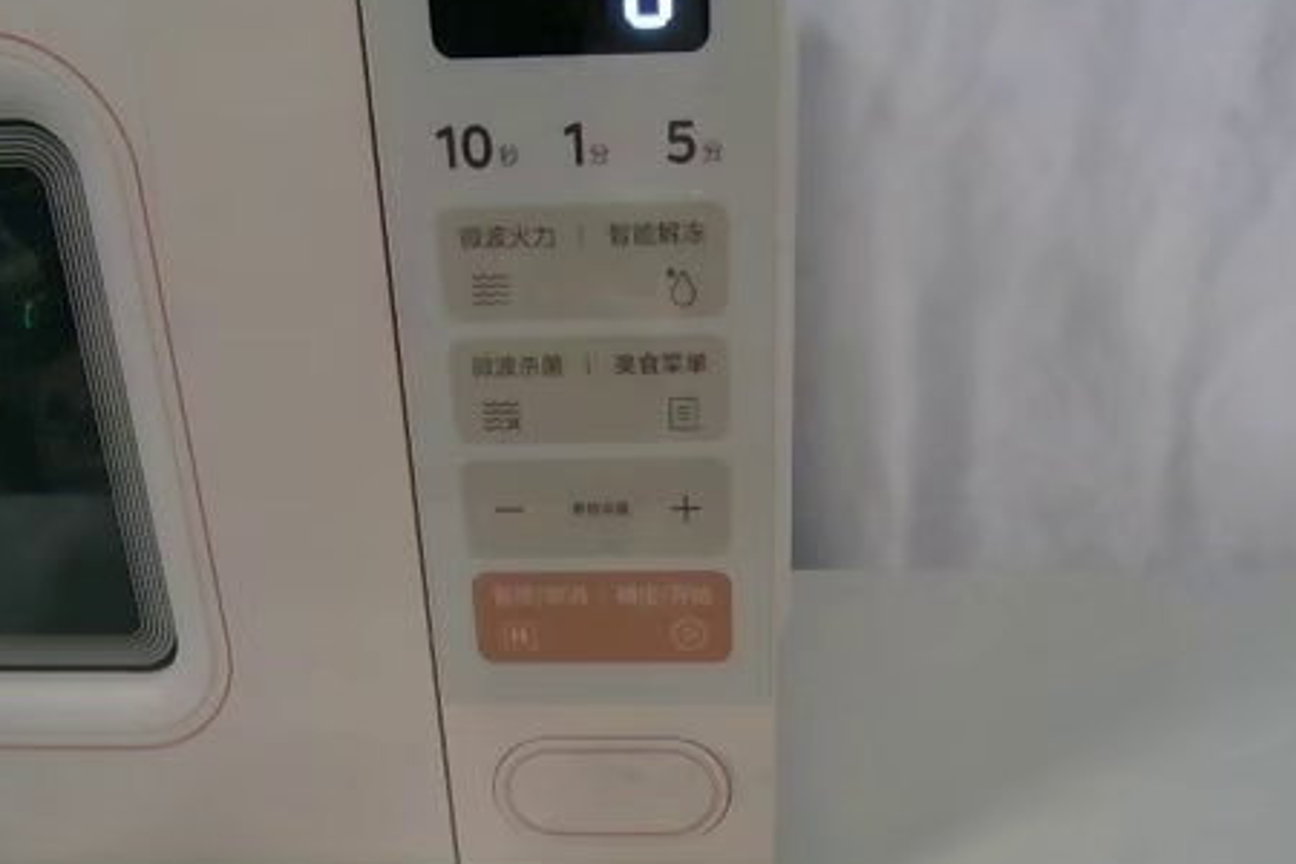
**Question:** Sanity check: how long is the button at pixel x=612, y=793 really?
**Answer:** 2.3 inches

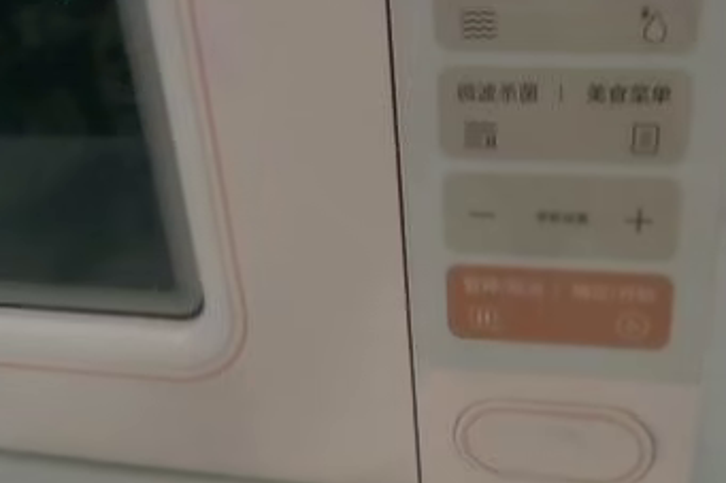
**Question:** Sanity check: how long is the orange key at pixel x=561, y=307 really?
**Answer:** 2.3 inches

